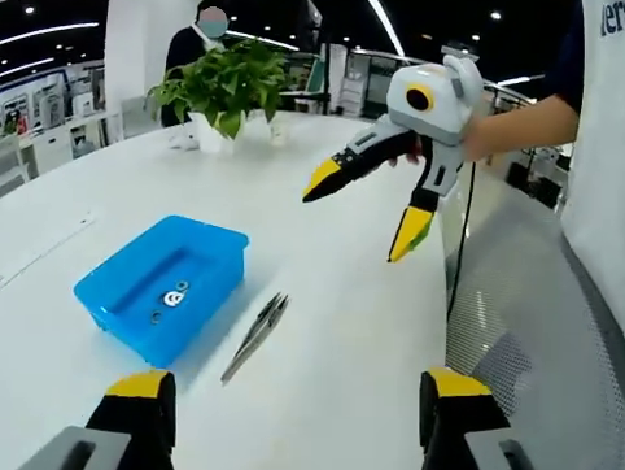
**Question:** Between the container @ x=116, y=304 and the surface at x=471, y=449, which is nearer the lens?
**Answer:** The surface at x=471, y=449

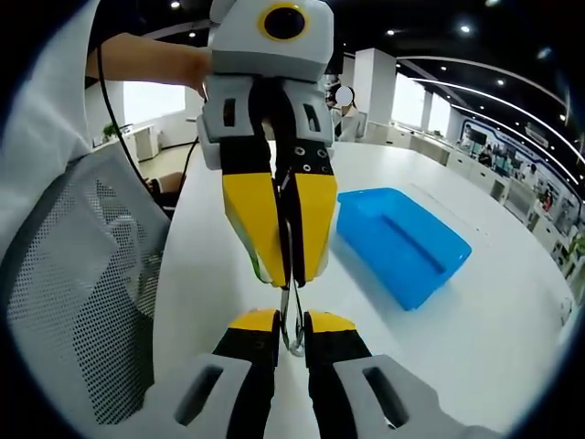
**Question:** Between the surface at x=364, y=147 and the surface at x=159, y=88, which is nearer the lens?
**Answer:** The surface at x=364, y=147

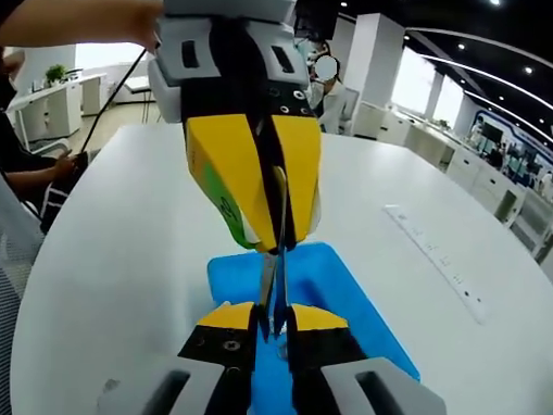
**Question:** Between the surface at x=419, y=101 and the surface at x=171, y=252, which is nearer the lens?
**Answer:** The surface at x=171, y=252

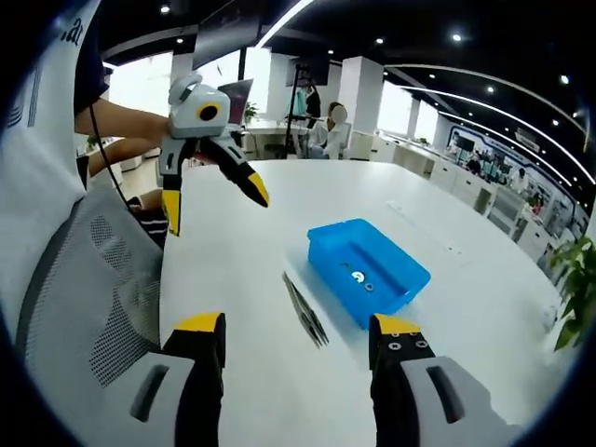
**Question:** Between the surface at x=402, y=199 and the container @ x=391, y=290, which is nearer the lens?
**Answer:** The container @ x=391, y=290

